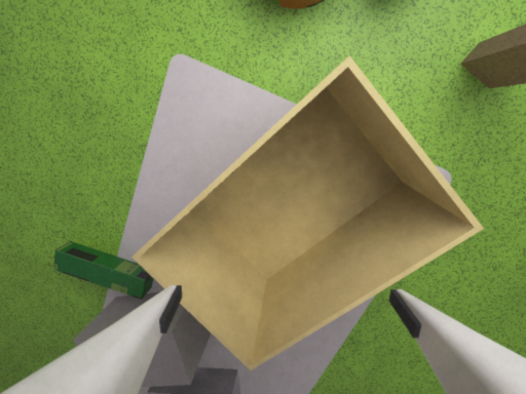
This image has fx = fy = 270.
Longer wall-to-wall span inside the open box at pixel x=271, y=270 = 158mm
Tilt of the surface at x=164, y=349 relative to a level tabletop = 0 deg
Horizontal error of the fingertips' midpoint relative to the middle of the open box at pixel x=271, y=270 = 2mm
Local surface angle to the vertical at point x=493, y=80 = 0 deg
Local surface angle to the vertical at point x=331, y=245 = 0 deg
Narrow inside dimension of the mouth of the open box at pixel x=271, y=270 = 103mm
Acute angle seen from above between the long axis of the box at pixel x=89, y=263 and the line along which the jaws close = 16 deg
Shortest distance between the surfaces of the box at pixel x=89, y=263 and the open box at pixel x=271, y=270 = 85mm
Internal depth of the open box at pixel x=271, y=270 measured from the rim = 100mm
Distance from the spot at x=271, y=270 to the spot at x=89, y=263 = 184mm
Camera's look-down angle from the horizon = 72 deg
